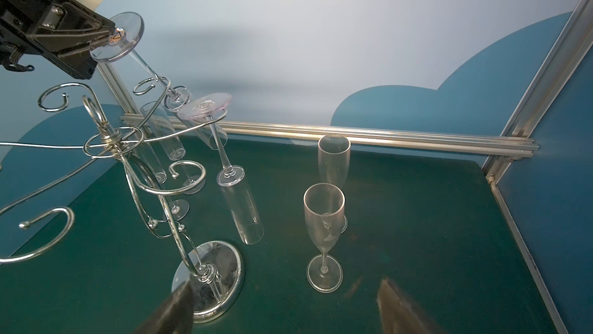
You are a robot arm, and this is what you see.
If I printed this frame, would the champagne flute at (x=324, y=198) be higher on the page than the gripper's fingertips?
yes
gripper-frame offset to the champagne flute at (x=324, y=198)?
right by 6.4 cm, down by 9.4 cm and forward by 19.6 cm
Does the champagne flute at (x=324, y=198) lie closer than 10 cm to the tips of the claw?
no
